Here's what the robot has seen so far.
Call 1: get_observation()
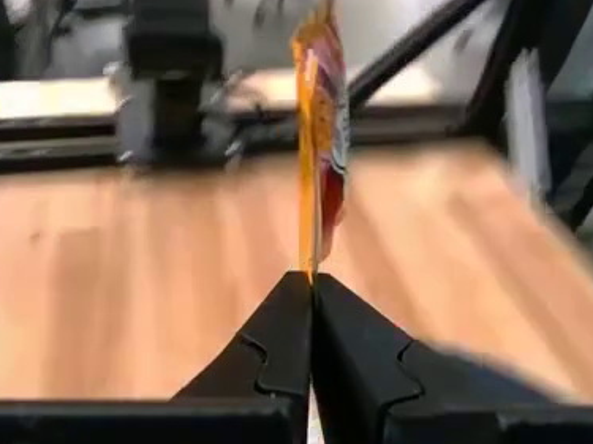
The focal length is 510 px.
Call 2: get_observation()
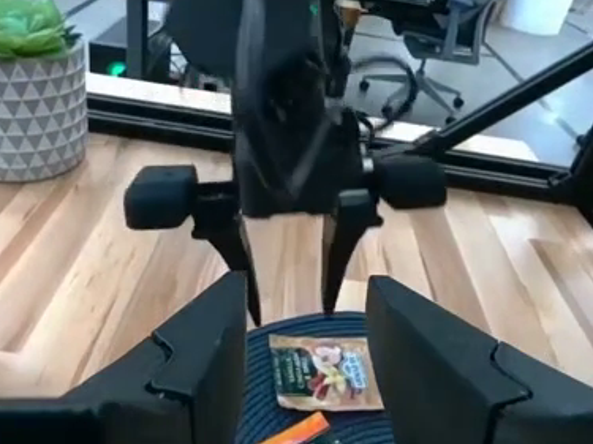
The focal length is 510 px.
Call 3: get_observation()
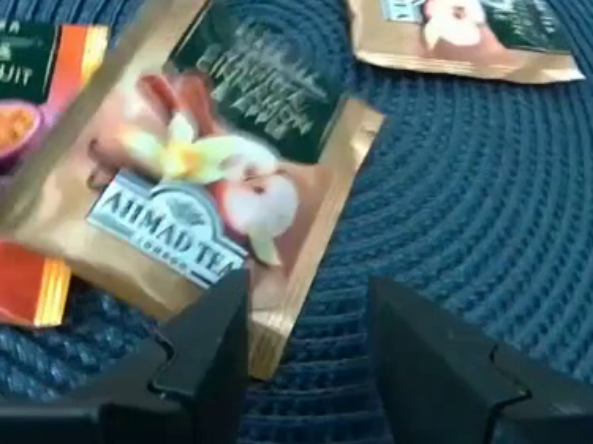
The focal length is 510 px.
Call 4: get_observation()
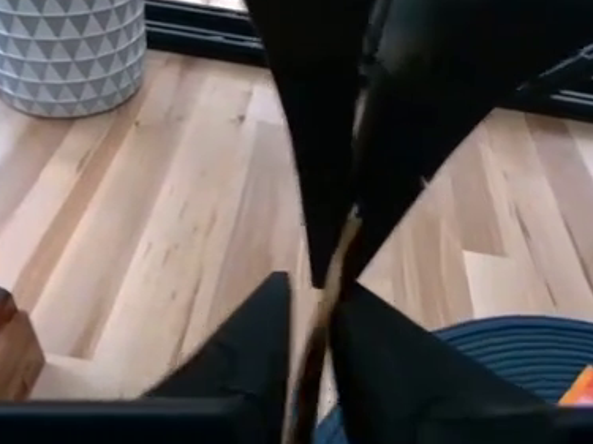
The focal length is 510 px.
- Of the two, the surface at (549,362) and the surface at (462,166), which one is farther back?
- Looks like the surface at (462,166).
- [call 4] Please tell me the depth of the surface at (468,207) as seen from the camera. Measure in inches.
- The surface at (468,207) sits about 16.0 inches away.
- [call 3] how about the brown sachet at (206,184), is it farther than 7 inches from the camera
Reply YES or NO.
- NO
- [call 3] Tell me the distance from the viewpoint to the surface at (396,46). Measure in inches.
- Looks like 5.9 inches.
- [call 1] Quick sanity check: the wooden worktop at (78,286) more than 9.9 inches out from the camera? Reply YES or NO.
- YES
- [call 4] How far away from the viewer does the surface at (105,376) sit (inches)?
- I'd estimate 10.6 inches.
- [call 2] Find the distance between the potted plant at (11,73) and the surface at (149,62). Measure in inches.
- Approximately 56.4 inches.
